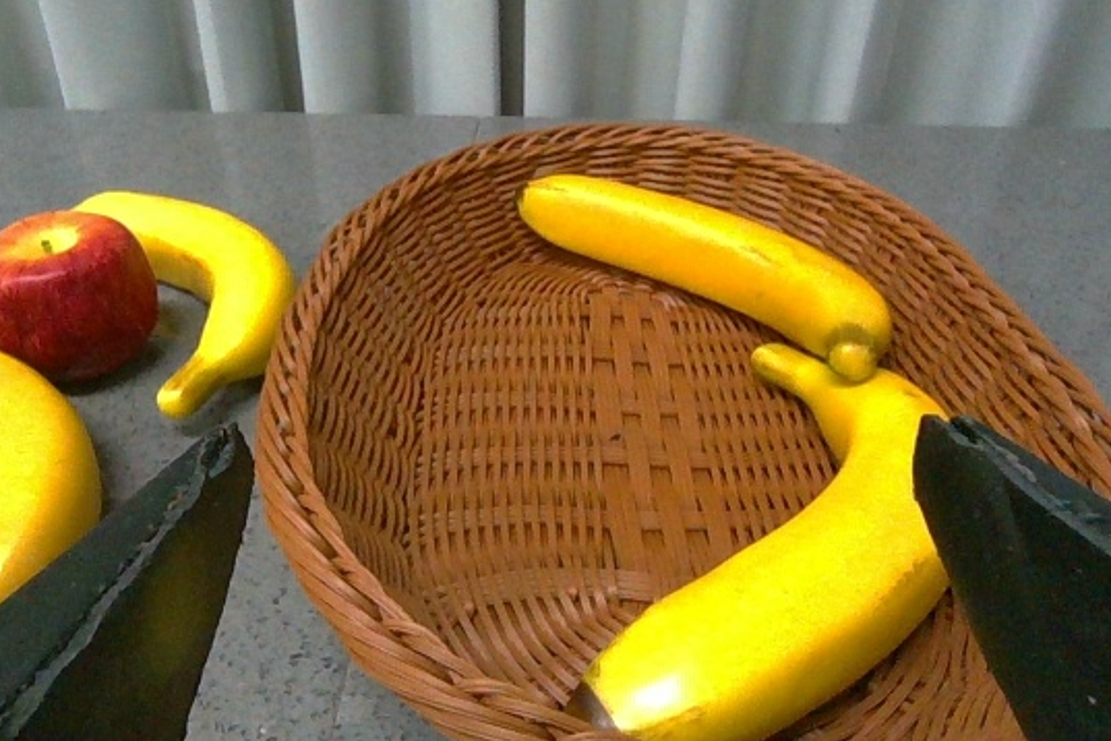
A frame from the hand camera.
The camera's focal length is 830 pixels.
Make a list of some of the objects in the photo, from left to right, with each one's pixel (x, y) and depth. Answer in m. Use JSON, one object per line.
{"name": "yellow banana", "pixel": [214, 255], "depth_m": 0.388}
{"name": "yellow banana", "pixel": [776, 278], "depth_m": 0.344}

